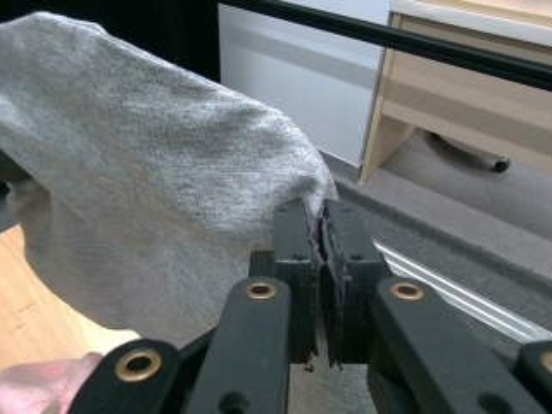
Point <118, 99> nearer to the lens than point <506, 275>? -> Yes.
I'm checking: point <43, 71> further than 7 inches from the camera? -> No.
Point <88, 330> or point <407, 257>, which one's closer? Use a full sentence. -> Of point <407, 257> and point <88, 330>, the lower depth value goes to point <88, 330>.
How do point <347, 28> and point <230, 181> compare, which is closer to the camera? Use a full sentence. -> Of the two, point <347, 28> and point <230, 181>, the one nearest the camera is point <230, 181>.
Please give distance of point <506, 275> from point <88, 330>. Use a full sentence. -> A string stretched from point <506, 275> to point <88, 330> would measure 49.4 inches.
